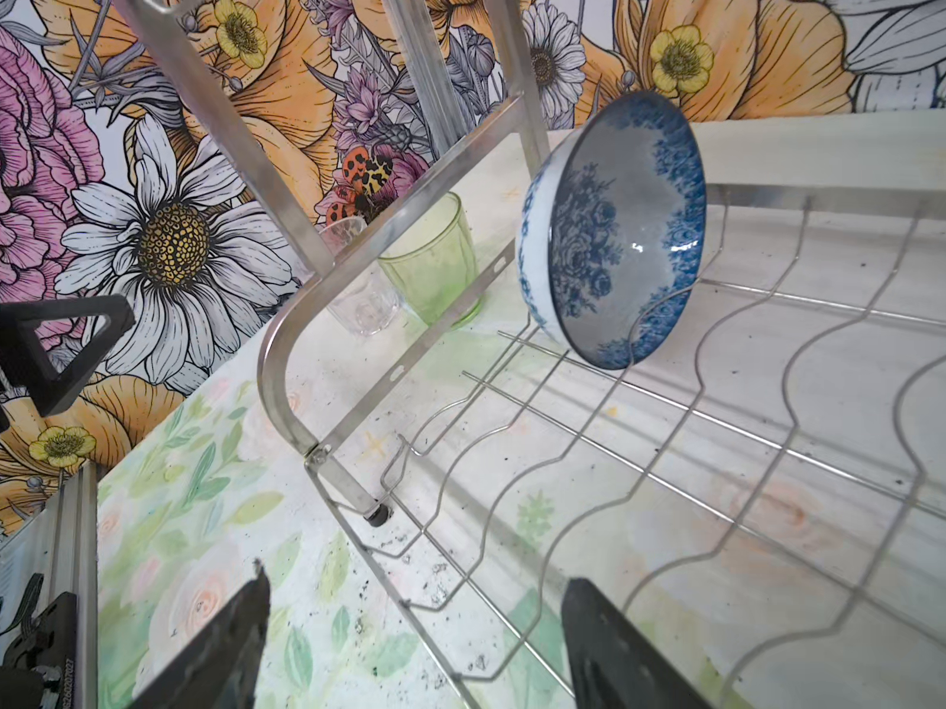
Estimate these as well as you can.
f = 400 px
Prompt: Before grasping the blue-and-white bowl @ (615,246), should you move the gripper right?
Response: yes

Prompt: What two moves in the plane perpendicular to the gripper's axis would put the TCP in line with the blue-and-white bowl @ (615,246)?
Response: Move 0.124 m right and 0.045 m up.

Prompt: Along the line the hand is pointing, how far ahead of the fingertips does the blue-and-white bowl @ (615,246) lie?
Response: Around 0.185 m to go.

